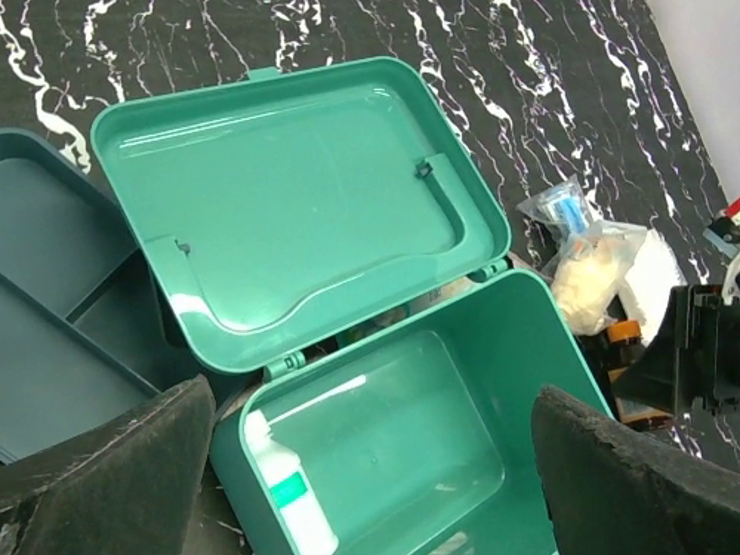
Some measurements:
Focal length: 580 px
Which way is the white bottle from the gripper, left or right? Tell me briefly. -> To reach the white bottle, the hand has to go left.
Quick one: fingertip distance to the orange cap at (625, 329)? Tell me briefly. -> The orange cap at (625, 329) lies roughly 418 mm from the fingertips.
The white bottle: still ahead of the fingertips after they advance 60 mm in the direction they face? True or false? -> True
